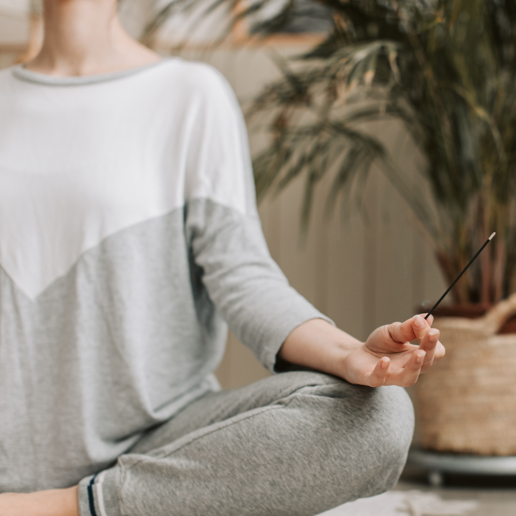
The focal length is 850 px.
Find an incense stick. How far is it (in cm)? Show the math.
Pixel: (459, 276)
Edges: (425, 318), (495, 232)
Size in pixels = sqrt((495 - 425)**2 + (318 - 232)**2) = 111 px
Physical size ~ 14.5 cm
Depth = focal length * physical size / size in pixels = 850 * 14.5 / 111 = 111.0 cm
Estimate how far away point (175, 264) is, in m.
1.638
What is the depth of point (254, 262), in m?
1.577
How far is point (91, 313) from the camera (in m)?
1.567
